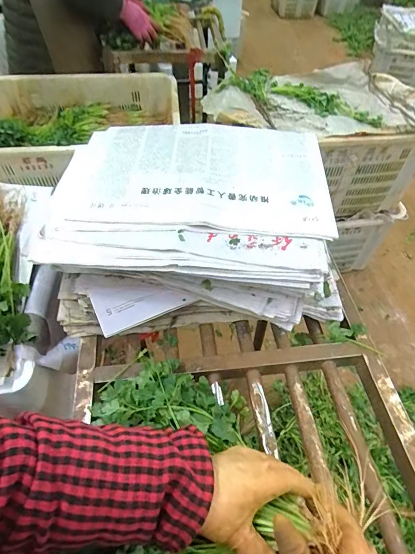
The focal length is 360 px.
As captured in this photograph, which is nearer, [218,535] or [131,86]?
[218,535]

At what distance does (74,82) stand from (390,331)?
1.532m

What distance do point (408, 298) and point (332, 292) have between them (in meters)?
1.320

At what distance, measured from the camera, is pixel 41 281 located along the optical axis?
624 millimetres

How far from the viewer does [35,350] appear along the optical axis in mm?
554

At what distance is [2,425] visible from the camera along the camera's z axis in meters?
0.308

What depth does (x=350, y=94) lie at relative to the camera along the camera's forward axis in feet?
4.847

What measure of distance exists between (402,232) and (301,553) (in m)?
1.956

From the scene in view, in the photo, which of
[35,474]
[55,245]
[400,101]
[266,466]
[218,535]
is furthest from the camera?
[400,101]

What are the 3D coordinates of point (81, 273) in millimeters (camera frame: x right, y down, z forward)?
(-193, -5, 559)

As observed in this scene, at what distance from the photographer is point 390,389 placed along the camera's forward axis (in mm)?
520

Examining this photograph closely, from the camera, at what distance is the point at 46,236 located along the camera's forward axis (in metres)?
0.503

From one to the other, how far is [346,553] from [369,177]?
1.233 m

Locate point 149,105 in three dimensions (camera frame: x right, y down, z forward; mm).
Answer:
(-211, -628, 1336)

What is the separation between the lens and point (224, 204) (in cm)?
55.3

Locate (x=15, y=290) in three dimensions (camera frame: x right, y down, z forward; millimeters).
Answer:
(-295, 21, 559)

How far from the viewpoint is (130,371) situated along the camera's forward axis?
522 mm

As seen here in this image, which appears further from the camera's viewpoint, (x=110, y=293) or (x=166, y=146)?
(x=166, y=146)

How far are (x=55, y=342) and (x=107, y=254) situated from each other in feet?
0.684

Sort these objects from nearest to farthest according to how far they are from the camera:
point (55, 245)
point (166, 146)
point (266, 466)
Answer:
point (266, 466) < point (55, 245) < point (166, 146)

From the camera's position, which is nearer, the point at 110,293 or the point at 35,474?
the point at 35,474

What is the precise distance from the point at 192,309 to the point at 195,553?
1.031 feet

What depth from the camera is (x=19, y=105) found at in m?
1.121
